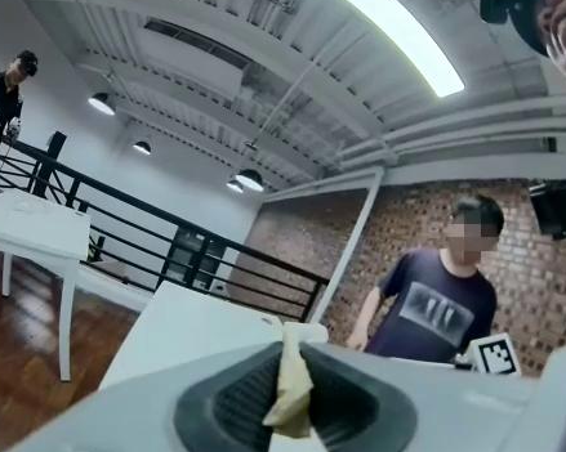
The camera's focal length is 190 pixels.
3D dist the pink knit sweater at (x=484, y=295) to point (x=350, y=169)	No pink knit sweater in this image.
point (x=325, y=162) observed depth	3.6 m.
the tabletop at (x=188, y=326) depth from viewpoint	0.5 m.
